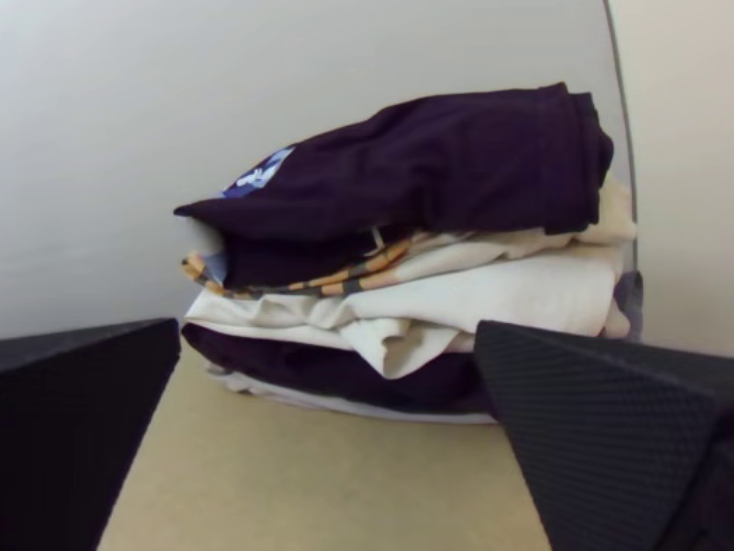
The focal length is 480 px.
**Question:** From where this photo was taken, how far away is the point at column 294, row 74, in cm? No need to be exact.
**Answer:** About 61 cm

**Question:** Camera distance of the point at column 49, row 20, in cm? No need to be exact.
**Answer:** About 52 cm

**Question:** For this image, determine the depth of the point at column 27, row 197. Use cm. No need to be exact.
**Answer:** About 59 cm

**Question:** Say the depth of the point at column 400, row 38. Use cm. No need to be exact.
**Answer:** About 61 cm

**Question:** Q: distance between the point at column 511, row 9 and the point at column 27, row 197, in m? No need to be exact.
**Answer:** About 0.80 m

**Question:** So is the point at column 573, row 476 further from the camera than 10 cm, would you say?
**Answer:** No

